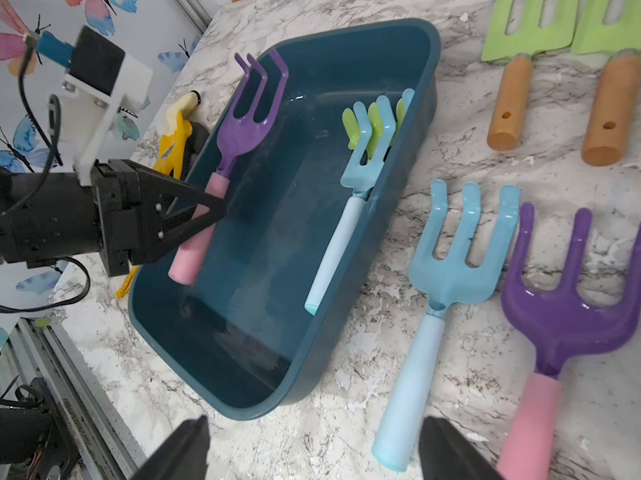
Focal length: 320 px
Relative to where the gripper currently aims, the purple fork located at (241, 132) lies 6.2 cm left and 5.4 cm up.
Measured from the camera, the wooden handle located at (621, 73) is 22.6 cm away.
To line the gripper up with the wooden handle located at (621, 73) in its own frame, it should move 22.4 cm right and 9.8 cm up.
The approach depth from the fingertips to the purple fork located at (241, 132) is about 25.4 cm.
